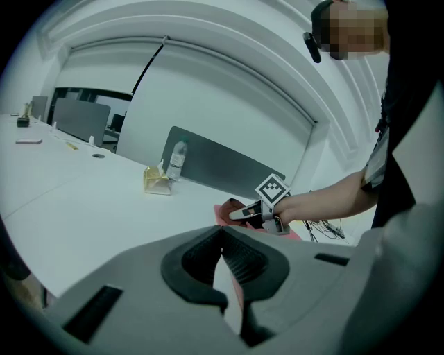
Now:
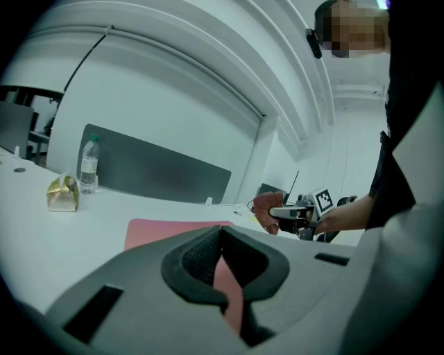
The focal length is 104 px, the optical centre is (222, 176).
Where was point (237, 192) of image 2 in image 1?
hidden
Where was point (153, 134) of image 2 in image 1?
[220, 136]
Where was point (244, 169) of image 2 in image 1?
[293, 174]
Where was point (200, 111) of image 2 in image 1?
[259, 118]
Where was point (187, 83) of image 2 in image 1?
[248, 91]
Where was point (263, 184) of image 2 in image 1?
[310, 191]
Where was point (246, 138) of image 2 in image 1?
[298, 143]
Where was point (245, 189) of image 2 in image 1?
[292, 193]
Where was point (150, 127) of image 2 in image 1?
[218, 131]
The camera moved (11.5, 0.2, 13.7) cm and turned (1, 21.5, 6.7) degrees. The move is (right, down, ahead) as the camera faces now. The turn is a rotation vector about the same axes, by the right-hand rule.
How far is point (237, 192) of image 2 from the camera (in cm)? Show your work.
Same point in image 1: hidden, so can't triangulate
Estimated depth ≈ 117.5 cm
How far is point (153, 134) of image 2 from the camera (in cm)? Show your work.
Same point in image 1: (220, 136)
Lens distortion: too large to triangulate
Estimated depth ≈ 59.2 cm
